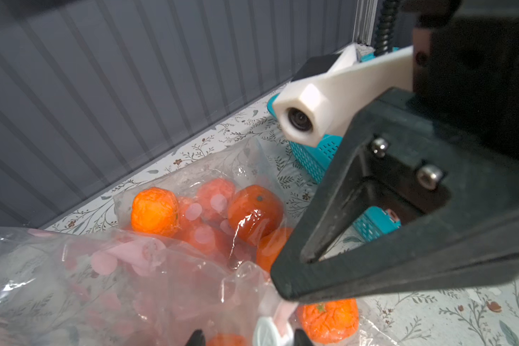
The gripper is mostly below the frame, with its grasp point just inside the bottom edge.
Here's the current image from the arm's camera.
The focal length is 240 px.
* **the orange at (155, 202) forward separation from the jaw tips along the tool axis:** 19.5 cm
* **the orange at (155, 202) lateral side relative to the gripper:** Left
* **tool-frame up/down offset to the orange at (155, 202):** 3.8 cm down
